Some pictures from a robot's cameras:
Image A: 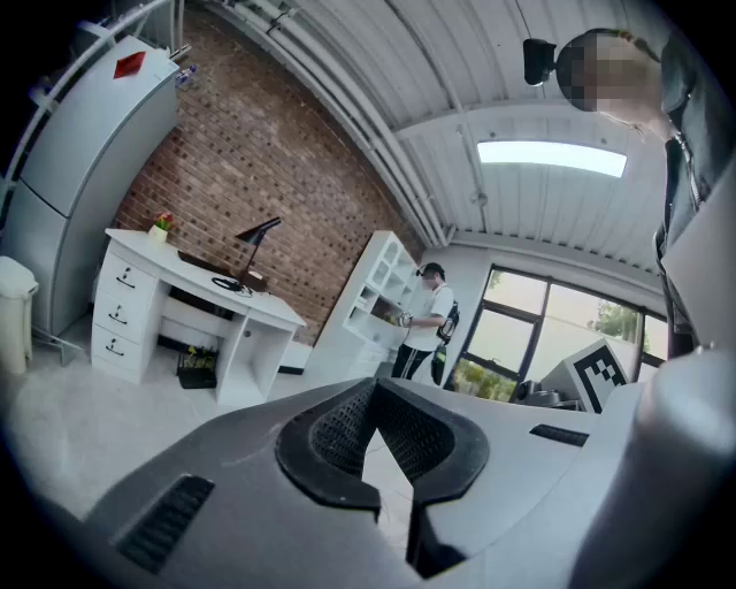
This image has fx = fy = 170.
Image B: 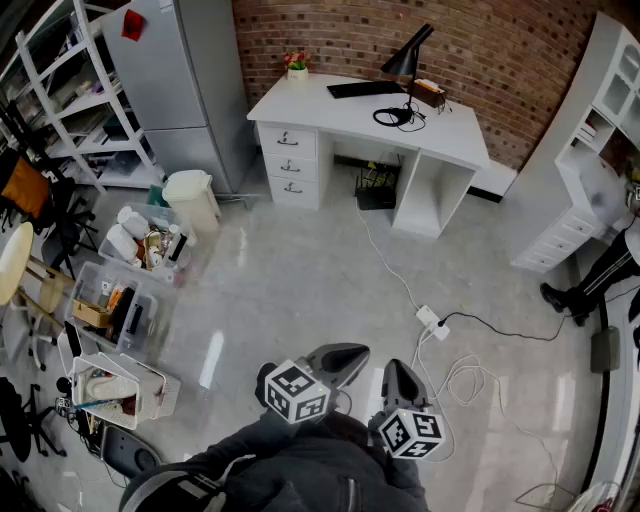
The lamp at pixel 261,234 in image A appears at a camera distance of 88 centimetres.
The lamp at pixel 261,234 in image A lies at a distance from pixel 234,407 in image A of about 112 centimetres.
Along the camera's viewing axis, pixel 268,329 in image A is 128 centimetres out.
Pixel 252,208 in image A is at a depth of 111 centimetres.
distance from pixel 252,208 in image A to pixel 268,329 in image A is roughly 97 centimetres
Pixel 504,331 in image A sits 213 centimetres from the camera.
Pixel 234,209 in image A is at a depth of 102 centimetres.
